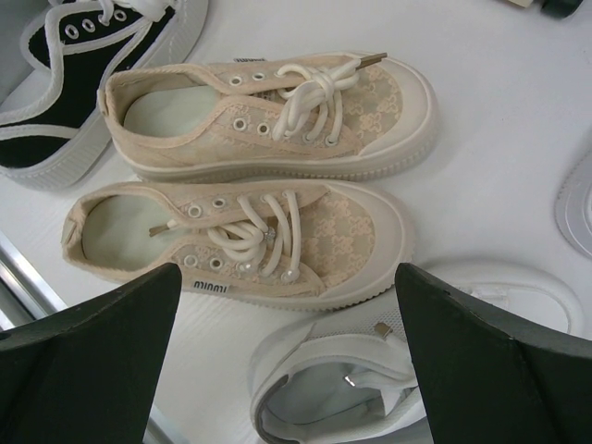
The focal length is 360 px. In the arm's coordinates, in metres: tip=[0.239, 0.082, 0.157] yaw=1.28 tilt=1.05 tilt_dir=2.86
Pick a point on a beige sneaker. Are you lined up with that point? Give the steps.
Beige sneaker: at (297, 244)
Where the gripper would land if lowered vertically: (292, 279)
Gap right in the picture ~ 0.003 m
Gap up in the picture ~ 0.022 m
Picture right, in the arm's axes = (cos(yaw), sin(yaw)) = (cos(1.28), sin(1.28)) = (0.287, 0.958)
Picture up, in the arm's axes = (-sin(yaw), cos(yaw)) = (-0.958, 0.287)
Move = gap right * picture right + gap up * picture up = 0.003 * (0.287, 0.958) + 0.022 * (-0.958, 0.287) = (-0.020, 0.009) m
Target = tip + move = (0.239, 0.082) + (-0.020, 0.009) = (0.219, 0.091) m
Distance to move = sqrt((-0.020)**2 + 0.009**2) = 0.022 m
Lined up (within 0.02 m)? 0.022 >= 0.02, so no
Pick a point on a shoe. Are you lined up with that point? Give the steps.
Shoe: at (54, 133)
Where the gripper would land if lowered vertically: (292, 279)
Gap right in the picture ~ -0.176 m
Gap up in the picture ~ 0.105 m
Picture right, in the arm's axes = (cos(yaw), sin(yaw)) = (cos(1.28), sin(1.28)) = (0.287, 0.958)
Picture up, in the arm's axes = (-sin(yaw), cos(yaw)) = (-0.958, 0.287)
Move = gap right * picture right + gap up * picture up = -0.176 * (0.287, 0.958) + 0.105 * (-0.958, 0.287) = (-0.151, -0.138) m
Target = tip + move = (0.239, 0.082) + (-0.151, -0.138) = (0.088, -0.056) m
Distance to move = sqrt((-0.151)**2 + (-0.138)**2) = 0.205 m
Lined up (within 0.02 m)? 0.205 >= 0.02, so no
